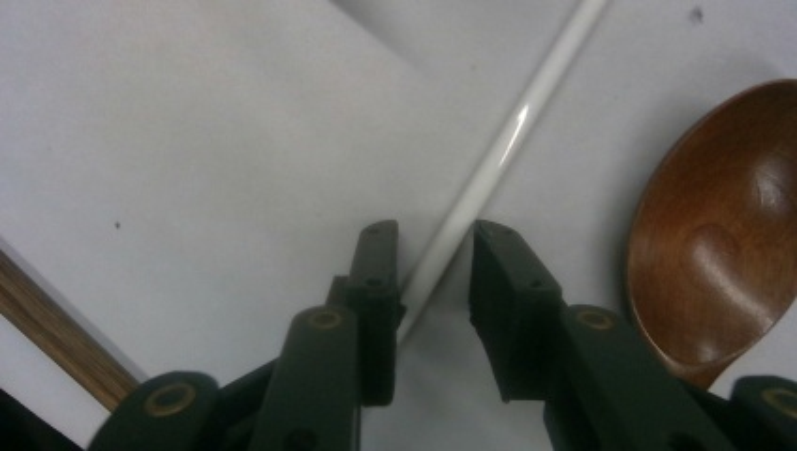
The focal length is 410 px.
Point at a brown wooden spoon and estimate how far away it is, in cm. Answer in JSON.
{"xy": [713, 245], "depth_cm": 10.1}
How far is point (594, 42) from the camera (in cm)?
10.4
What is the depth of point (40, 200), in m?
0.115
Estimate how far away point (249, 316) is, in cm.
11.5
